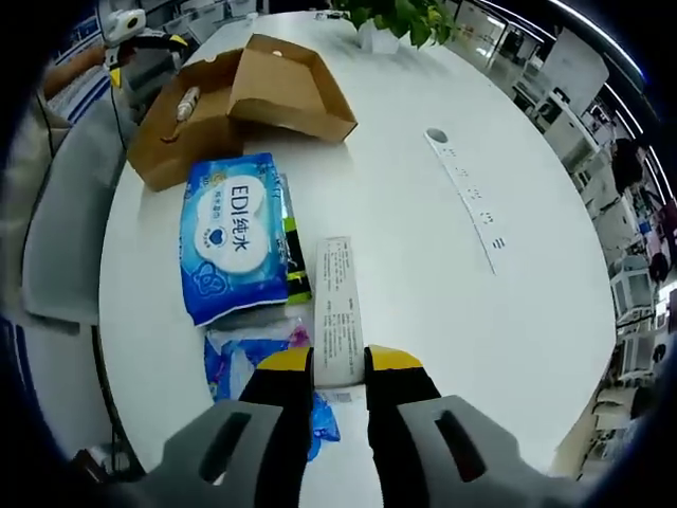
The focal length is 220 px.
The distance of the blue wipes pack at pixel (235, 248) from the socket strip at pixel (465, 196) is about 30.5 centimeters.
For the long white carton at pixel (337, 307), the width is 2.7 centimeters.
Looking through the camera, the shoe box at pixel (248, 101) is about 17.2 centimeters away.
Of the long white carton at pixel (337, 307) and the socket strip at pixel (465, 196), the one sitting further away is the socket strip.
